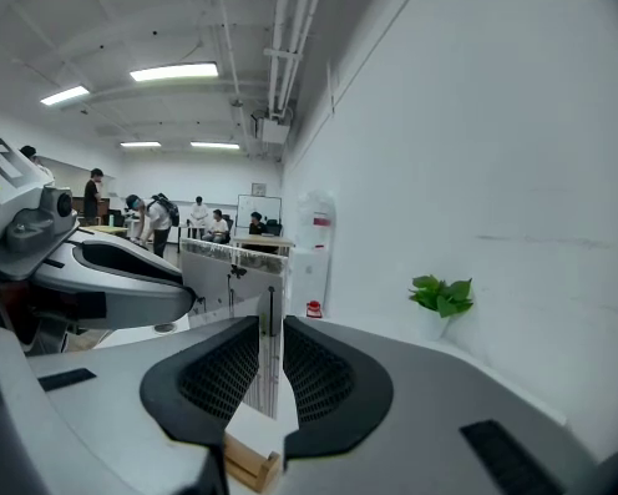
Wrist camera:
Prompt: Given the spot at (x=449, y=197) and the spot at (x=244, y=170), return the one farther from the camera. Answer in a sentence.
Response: That's the spot at (x=244, y=170).

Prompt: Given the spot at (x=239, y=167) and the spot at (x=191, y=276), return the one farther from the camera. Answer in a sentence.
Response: That's the spot at (x=239, y=167).

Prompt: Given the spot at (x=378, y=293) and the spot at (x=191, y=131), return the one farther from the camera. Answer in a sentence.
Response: That's the spot at (x=191, y=131).

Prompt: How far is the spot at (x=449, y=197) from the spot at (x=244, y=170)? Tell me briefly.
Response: Somewhere around 4.50 metres.

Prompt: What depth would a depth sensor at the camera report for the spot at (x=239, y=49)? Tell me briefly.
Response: Depth: 1.54 metres.

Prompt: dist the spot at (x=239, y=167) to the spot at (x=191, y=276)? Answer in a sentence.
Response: I'd say 4.73 metres.

